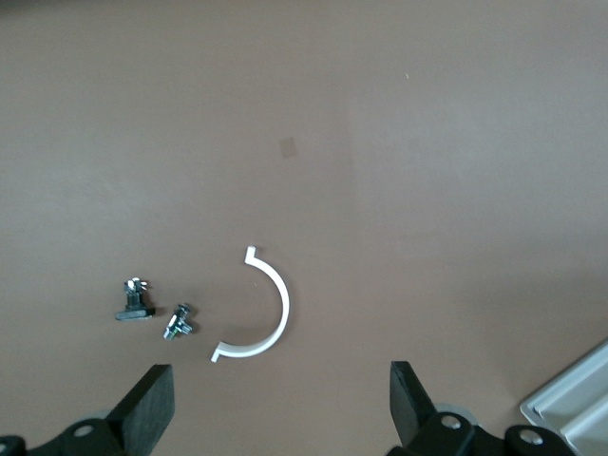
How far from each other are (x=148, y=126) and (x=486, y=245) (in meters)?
0.574

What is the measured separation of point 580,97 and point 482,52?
0.555 ft

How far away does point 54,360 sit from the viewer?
24.21 inches

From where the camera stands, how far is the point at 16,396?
62.0 centimetres

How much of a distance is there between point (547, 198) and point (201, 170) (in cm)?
55.3

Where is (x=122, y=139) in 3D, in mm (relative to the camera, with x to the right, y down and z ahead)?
(-298, -150, 589)

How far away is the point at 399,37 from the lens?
1.866 feet

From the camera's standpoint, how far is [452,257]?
58.9 centimetres

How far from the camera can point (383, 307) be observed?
1.959 ft

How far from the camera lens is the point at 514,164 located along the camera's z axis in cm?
57.8

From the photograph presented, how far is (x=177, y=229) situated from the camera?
0.596 m

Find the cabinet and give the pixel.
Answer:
(575, 399)

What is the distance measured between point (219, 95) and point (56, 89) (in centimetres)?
26.5

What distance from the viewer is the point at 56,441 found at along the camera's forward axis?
0.100 metres

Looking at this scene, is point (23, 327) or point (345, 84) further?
point (23, 327)

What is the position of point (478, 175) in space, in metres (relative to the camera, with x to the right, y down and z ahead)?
(0.271, -0.090, 0.580)
